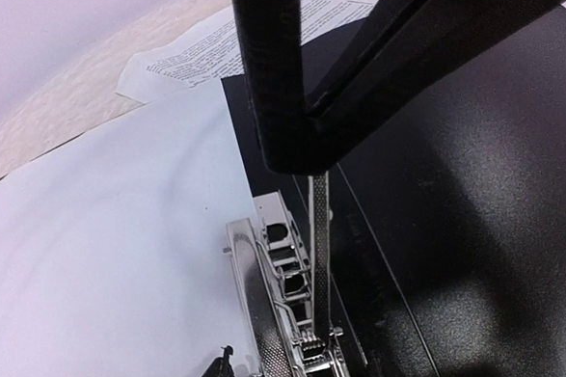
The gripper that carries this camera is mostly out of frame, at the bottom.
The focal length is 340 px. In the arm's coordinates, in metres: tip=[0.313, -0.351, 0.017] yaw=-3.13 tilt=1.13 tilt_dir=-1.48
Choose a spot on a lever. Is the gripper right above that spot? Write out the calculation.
Lever: at (321, 251)
Going straight down, the gripper lands at: (301, 371)
Error right in the image ≈ 0.010 m
Error up in the image ≈ 0.029 m
Image right, in the arm's axes = (cos(yaw), sin(yaw)) = (cos(-3.13), sin(-3.13)) = (-1.000, -0.012)
Image up, in the arm's axes = (-sin(yaw), cos(yaw)) = (0.012, -1.000)
Move = error right × image right + error up × image up = 0.010 × (-1.000, -0.012) + 0.029 × (0.012, -1.000) = (-0.010, -0.029) m
Goal = tip + move = (0.313, -0.351) + (-0.010, -0.029) = (0.303, -0.380) m
Distance to move = √((-0.010)² + (-0.029)²) = 0.031 m
Lined up (within 0.02 m)? 0.031 ≥ 0.02, so no
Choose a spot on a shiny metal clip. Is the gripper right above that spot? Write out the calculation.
Shiny metal clip: at (272, 326)
Going straight down, the gripper lands at: (301, 371)
Error right in the image ≈ -0.009 m
Error up in the image ≈ 0.016 m
Image right, in the arm's axes = (cos(yaw), sin(yaw)) = (cos(-3.13), sin(-3.13)) = (-1.000, -0.012)
Image up, in the arm's axes = (-sin(yaw), cos(yaw)) = (0.012, -1.000)
Move = error right × image right + error up × image up = -0.009 × (-1.000, -0.012) + 0.016 × (0.012, -1.000) = (0.009, -0.016) m
Goal = tip + move = (0.313, -0.351) + (0.009, -0.016) = (0.322, -0.367) m
Distance to move = √(0.009² + (-0.016)²) = 0.018 m
Lined up (within 0.02 m)? 0.018 < 0.02, so yes
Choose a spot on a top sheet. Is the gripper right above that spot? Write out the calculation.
Top sheet: at (112, 258)
Going straight down, the gripper lands at: (301, 371)
Error right in the image ≈ -0.088 m
Error up in the image ≈ 0.050 m
Image right, in the arm's axes = (cos(yaw), sin(yaw)) = (cos(-3.13), sin(-3.13)) = (-1.000, -0.012)
Image up, in the arm's axes = (-sin(yaw), cos(yaw)) = (0.012, -1.000)
Move = error right × image right + error up × image up = -0.088 × (-1.000, -0.012) + 0.050 × (0.012, -1.000) = (0.089, -0.049) m
Goal = tip + move = (0.313, -0.351) + (0.089, -0.049) = (0.402, -0.400) m
Distance to move = √(0.089² + (-0.049)²) = 0.102 m
Lined up (within 0.02 m)? 0.102 ≥ 0.02, so no
